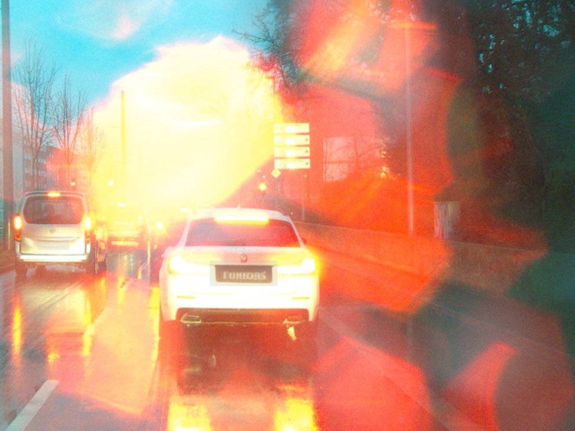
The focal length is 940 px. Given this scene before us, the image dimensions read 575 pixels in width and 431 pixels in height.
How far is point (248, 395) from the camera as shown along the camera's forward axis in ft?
32.5

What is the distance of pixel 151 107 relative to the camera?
1822 inches

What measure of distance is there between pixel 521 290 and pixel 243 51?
1340 inches

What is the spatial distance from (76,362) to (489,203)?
9.19 metres

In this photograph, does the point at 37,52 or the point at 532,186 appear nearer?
the point at 532,186

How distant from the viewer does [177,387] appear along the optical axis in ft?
32.8

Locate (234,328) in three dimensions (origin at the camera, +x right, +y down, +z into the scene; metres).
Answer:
(-0.56, 1.14, 9.96)

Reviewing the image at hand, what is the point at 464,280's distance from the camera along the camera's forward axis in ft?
55.7

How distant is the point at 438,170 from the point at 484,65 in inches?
225

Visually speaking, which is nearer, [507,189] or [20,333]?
[507,189]

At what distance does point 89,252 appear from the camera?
20.0 metres

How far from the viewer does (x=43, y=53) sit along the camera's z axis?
113 feet

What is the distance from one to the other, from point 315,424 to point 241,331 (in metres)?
1.21

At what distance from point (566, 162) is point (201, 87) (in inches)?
1320

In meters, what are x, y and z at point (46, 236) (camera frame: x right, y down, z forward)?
(-5.16, 0.42, 19.89)

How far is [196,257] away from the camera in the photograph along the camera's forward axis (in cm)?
999

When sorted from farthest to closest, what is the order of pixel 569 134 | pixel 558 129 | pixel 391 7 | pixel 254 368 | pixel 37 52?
pixel 37 52
pixel 391 7
pixel 569 134
pixel 558 129
pixel 254 368

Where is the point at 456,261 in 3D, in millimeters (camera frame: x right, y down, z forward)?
(3048, 790, 17332)

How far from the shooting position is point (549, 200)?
1717 centimetres

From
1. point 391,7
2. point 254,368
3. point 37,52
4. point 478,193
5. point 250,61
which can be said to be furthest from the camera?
point 250,61

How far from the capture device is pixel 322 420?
9.93m

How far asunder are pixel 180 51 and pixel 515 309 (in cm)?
3427

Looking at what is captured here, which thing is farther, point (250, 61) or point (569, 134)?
point (250, 61)
